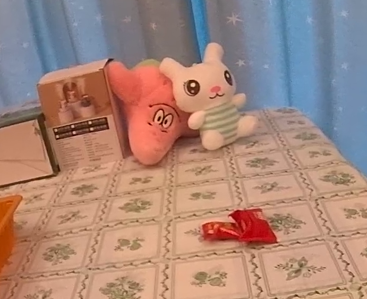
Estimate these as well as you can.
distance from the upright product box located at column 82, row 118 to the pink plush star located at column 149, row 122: 126 mm
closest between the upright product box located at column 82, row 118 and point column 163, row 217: point column 163, row 217
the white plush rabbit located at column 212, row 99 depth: 703 mm
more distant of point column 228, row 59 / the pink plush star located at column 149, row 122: point column 228, row 59
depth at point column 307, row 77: 923 mm
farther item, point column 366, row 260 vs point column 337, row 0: point column 337, row 0
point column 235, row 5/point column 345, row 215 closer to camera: point column 345, row 215
